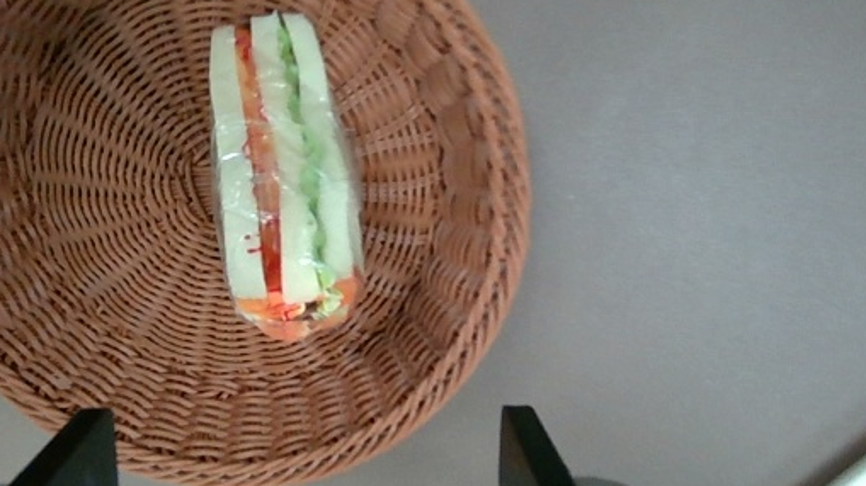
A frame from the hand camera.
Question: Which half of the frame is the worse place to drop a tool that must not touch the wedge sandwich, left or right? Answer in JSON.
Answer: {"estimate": "left"}

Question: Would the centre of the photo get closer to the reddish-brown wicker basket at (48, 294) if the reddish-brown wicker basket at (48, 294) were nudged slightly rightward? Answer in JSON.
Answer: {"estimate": "yes"}

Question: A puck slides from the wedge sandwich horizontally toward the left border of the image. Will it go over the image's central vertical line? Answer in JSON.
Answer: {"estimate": "no"}

